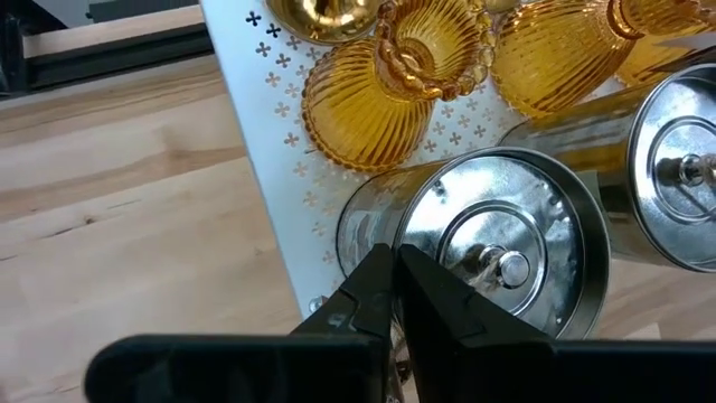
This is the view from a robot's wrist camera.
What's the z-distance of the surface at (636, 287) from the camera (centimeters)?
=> 42.1 cm
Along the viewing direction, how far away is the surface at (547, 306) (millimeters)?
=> 117 mm
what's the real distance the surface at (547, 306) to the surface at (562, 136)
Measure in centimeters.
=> 9.0 cm
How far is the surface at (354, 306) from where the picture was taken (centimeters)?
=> 6.8 cm
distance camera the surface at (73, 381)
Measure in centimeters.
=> 30.3 cm
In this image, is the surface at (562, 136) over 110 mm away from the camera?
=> Yes
